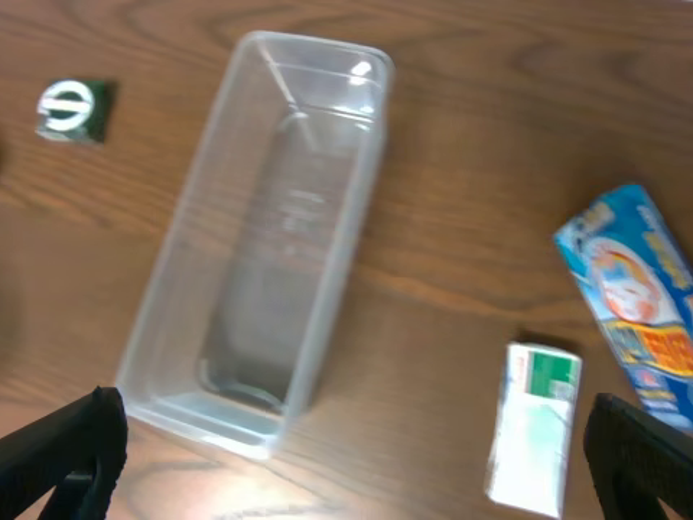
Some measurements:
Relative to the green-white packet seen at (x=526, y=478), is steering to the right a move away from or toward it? toward
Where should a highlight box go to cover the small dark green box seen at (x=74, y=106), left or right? left
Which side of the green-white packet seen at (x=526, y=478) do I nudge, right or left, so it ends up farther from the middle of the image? left
